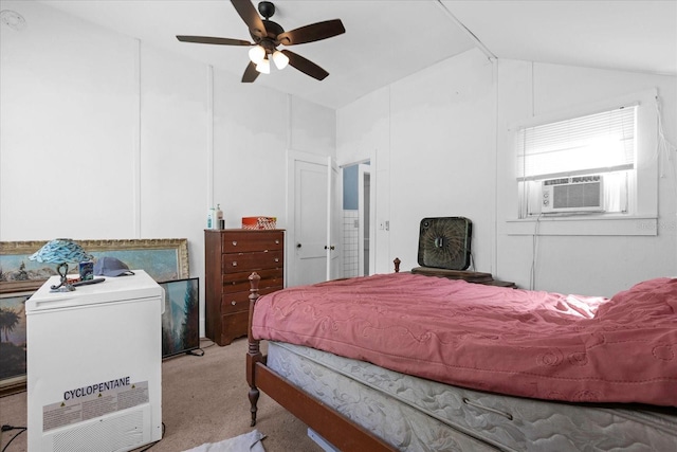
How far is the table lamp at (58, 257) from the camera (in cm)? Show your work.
Opposite edges: (40, 247), (74, 288)
Physical size: about 29.0 cm
Size in the image = sqrt((74 - 40)^2 + (288 - 247)^2) = 53 px
Focal length: about 320 px
Depth = focal length * physical size / size in the image = 320 * 29.0 / 53 = 175.1 cm
